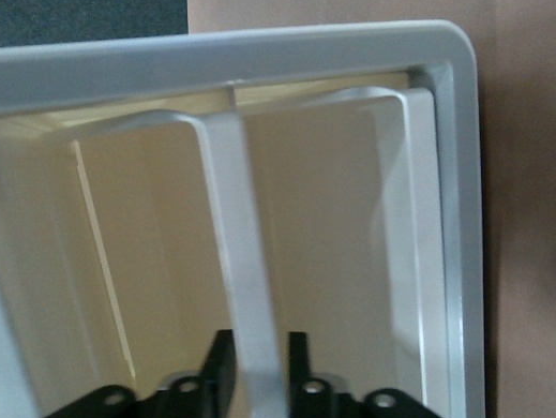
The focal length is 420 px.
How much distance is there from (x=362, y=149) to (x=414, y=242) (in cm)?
6.0

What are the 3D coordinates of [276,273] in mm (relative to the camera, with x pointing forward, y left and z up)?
(255, 1, -40)

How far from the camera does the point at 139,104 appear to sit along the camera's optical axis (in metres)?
0.11

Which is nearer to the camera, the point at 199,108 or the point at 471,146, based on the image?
the point at 199,108

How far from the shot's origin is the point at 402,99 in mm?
135

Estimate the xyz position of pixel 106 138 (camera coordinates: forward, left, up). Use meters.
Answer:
(0.201, 0.082, 0.034)

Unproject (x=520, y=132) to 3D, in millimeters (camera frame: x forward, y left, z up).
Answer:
(132, -78, 25)

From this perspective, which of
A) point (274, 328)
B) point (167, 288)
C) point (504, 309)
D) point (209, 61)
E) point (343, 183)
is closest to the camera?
point (209, 61)

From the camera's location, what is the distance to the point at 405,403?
10.7cm

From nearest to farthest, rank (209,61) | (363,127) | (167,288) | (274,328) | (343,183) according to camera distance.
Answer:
(209,61), (274,328), (363,127), (343,183), (167,288)

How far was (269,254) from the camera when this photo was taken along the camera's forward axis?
10.19 inches

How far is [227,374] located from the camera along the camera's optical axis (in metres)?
0.14

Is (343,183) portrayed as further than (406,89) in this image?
Yes

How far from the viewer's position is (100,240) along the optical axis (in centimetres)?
21.7

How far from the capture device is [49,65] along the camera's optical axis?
0.09 m

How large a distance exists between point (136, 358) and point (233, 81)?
199 mm

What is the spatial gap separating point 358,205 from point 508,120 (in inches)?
3.07

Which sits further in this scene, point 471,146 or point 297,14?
point 297,14

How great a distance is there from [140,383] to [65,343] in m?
0.13

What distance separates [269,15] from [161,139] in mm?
142

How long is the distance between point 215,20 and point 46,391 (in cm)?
37.7

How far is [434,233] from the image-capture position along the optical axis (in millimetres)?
146

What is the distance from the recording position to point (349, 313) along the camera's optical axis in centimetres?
28.1
